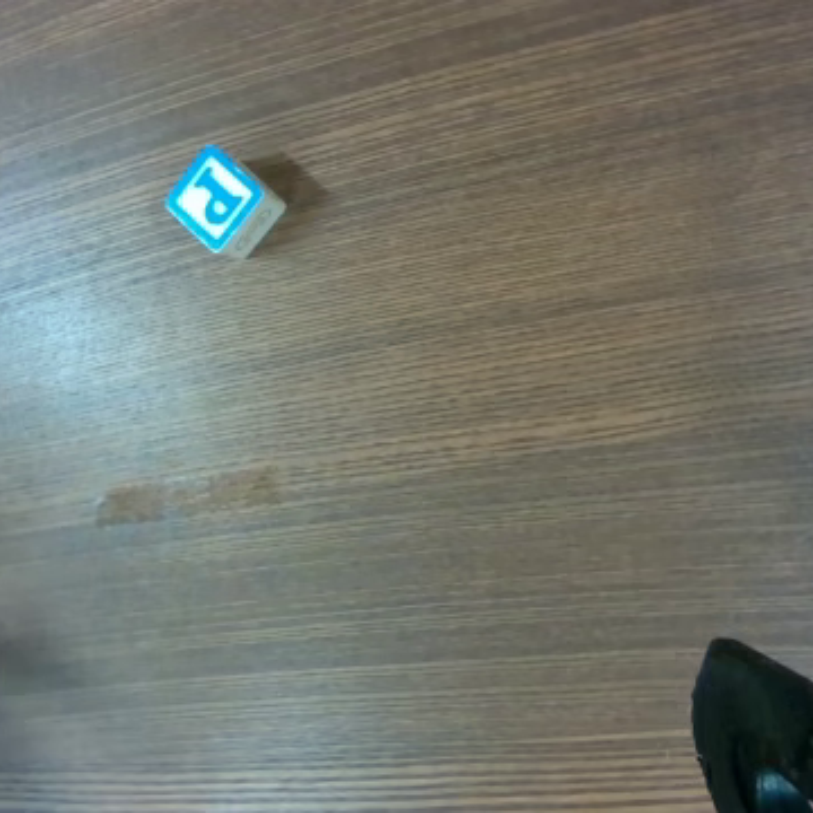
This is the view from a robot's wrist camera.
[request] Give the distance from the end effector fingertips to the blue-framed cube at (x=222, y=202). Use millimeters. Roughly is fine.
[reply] Approximately 215 mm.
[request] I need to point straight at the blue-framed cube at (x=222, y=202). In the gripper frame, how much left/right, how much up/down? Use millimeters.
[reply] 46 mm left, 26 mm up.
